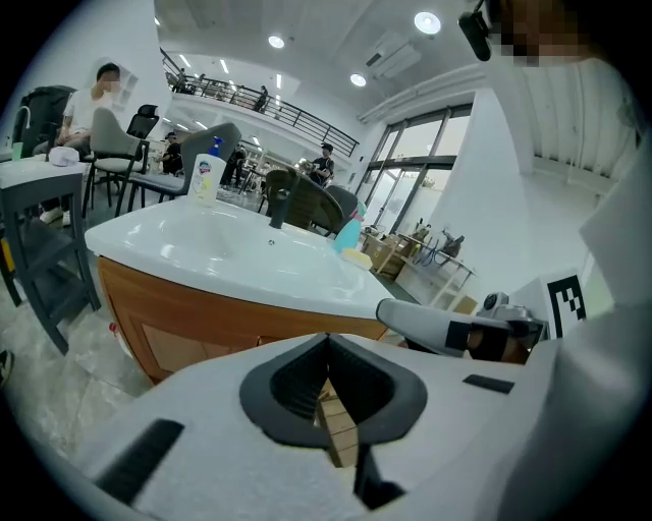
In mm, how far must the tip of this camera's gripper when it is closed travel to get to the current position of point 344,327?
183

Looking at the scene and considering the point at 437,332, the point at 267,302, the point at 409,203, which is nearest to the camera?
the point at 437,332

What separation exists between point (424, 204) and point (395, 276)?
1.72 metres

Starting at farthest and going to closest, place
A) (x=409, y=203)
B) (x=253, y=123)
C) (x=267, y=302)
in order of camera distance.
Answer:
(x=253, y=123)
(x=409, y=203)
(x=267, y=302)

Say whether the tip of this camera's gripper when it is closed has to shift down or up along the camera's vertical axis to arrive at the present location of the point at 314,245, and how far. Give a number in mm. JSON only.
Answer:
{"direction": "up", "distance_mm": 95}

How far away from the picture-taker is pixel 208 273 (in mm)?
166

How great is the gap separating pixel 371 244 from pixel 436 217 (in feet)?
4.04

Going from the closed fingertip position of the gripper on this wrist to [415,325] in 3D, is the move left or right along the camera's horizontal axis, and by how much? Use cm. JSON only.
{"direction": "right", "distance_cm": 5.7}

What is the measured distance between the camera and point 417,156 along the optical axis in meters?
3.10

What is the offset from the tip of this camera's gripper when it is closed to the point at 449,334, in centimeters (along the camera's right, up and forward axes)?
(7.5, 0.2, -2.9)

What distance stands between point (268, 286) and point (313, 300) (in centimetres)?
6.9

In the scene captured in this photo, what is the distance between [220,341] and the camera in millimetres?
206

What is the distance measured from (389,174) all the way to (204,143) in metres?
4.58

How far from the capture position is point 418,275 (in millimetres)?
2099

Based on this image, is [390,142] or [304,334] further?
[390,142]

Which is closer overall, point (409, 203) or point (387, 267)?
point (387, 267)

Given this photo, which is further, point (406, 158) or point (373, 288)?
point (406, 158)

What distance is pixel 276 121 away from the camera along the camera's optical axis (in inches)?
159.74

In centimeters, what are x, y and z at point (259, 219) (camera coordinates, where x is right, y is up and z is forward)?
(-22.0, 12.9, 47.5)

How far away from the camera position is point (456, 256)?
1380mm

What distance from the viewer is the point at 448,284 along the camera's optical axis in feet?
4.33

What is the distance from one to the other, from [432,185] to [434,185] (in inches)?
1.99

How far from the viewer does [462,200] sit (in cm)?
184.7

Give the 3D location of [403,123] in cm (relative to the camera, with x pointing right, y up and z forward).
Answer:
(250.2, 433.7, 366.2)

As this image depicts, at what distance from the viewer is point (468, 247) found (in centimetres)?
167.7

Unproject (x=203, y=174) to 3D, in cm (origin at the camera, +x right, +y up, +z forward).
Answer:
(-33.8, 23.2, 32.5)

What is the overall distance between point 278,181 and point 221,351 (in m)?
0.73
